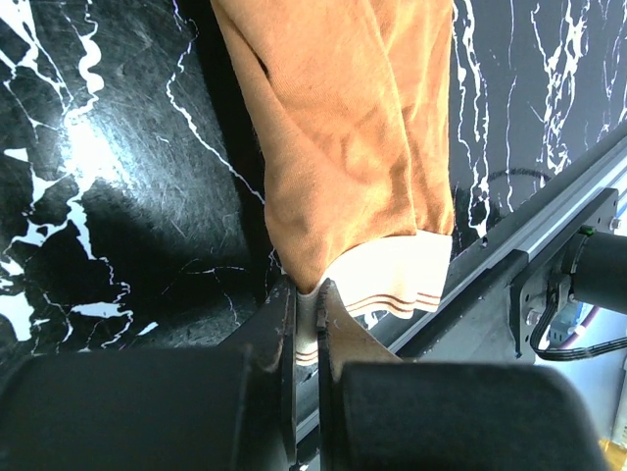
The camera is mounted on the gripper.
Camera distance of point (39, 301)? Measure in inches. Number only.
4.1
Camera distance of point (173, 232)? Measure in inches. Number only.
4.9
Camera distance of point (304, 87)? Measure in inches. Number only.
4.5
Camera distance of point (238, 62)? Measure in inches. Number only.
4.4
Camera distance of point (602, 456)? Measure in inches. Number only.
1.2
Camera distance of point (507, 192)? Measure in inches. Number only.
10.1
